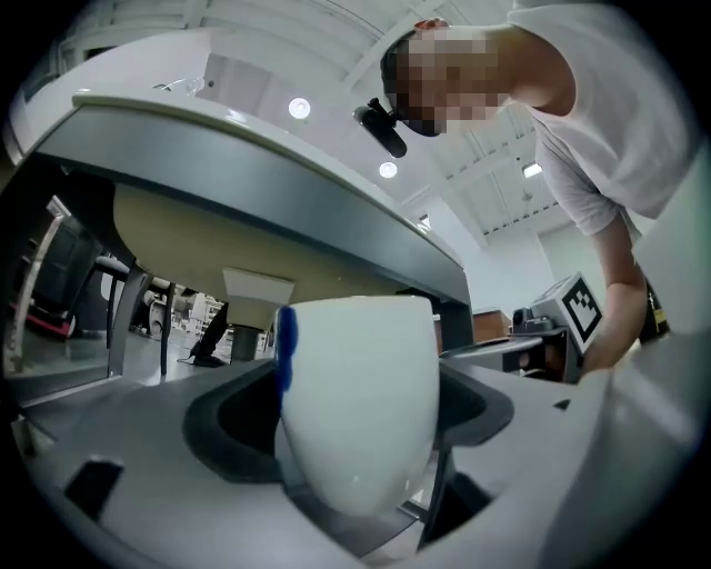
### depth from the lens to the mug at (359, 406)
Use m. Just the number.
0.05

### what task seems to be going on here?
picking up or moving a cup

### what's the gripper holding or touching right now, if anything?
it looks like it has a white cup with a blue mark on its side between its jaws.

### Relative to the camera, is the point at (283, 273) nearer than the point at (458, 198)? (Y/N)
Y

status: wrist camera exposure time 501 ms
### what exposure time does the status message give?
the exposure time is 501 ms.

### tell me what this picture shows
a fisheye view of a white cup with a blue mark between dark gripper pads, with a table behind it and a person in a white t-shirt leaning in from the right.

